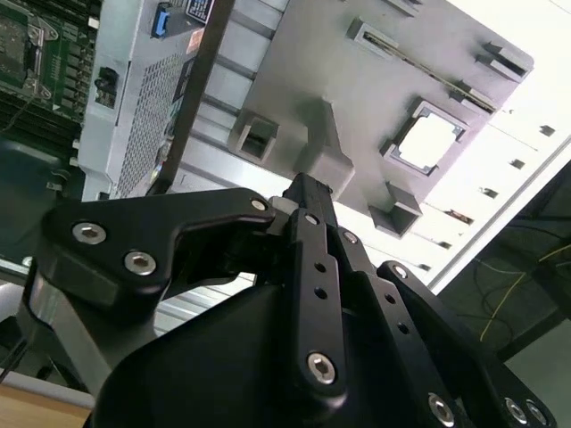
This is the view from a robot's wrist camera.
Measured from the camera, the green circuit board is 31.2 centimetres away.
